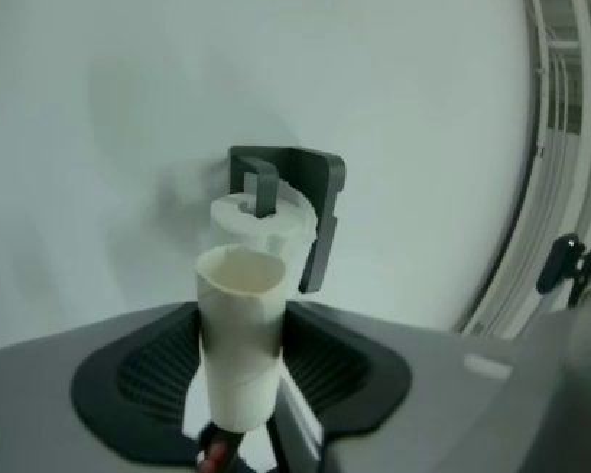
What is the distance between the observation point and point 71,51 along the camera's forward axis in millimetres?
97

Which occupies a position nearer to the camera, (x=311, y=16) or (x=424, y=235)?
(x=311, y=16)

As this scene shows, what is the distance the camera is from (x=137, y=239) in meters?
0.223

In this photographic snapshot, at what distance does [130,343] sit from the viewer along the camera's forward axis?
0.060 meters

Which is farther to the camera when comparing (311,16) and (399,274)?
(399,274)

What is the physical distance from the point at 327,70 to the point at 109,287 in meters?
0.416

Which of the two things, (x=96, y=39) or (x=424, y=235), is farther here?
(x=424, y=235)

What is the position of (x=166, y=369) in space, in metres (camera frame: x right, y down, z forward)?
(-0.050, 0.059, 0.077)

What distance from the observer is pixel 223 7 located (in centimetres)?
14.9

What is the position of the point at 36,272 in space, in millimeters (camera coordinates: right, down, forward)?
(-351, 75, 176)

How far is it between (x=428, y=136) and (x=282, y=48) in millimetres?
287

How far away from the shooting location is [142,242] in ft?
0.747

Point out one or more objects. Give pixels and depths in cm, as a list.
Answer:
- empty pale cardboard tube [242,331]: 10.0 cm

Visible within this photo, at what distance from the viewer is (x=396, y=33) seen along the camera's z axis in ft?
0.808

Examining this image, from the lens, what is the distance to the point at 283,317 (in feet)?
0.368

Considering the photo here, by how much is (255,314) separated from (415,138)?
0.373 m

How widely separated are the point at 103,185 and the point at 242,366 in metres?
0.233

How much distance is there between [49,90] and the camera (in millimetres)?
103
